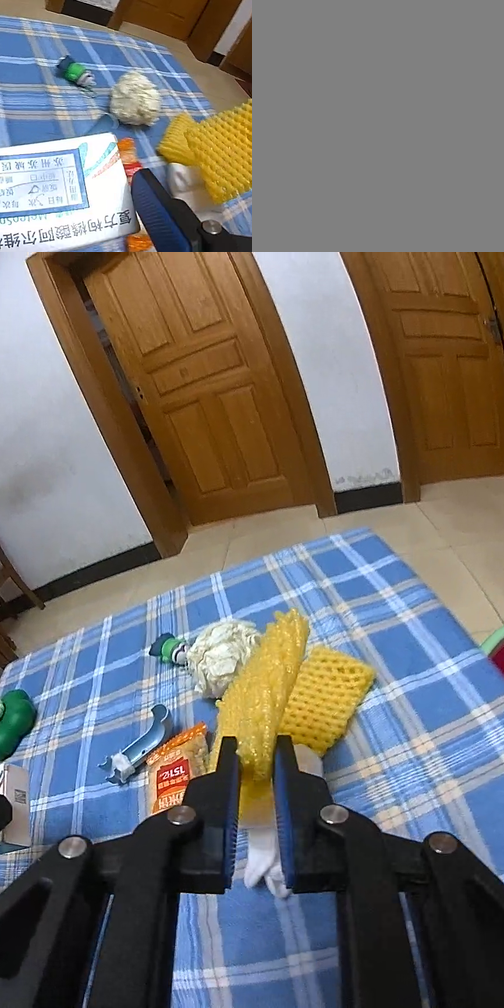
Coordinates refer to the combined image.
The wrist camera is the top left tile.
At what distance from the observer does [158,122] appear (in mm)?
339

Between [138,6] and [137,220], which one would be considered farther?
[138,6]

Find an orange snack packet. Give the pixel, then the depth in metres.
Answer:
(139,244), 0.205 metres

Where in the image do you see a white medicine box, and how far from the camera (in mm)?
(30, 200), 103 mm

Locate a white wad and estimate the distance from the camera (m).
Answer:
[186, 187], 0.250 m

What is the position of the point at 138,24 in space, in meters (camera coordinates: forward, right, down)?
(2.171, 0.136, -0.815)

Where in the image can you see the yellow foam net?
[231, 153]

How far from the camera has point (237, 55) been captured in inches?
94.52

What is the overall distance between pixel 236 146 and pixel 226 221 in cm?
10.5

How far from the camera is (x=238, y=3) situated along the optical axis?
1984 millimetres

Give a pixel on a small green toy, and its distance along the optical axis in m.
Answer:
(73, 71), 0.304 m

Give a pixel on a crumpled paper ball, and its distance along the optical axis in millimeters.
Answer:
[135, 98], 285 millimeters

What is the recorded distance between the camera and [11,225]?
3.80 inches

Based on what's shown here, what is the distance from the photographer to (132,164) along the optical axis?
243 mm

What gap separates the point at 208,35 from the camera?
2.243 meters

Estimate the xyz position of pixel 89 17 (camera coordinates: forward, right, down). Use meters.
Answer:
(1.786, -0.221, -0.739)

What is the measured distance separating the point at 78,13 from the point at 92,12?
0.097 meters

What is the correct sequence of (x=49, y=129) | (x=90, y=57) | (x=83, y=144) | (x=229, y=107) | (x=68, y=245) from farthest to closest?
1. (x=229, y=107)
2. (x=90, y=57)
3. (x=49, y=129)
4. (x=83, y=144)
5. (x=68, y=245)

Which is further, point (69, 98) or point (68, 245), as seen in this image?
point (69, 98)

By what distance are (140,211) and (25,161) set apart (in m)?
0.053

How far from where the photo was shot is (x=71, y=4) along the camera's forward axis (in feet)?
5.504

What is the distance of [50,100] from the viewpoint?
0.274m

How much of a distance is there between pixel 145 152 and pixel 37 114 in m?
0.119
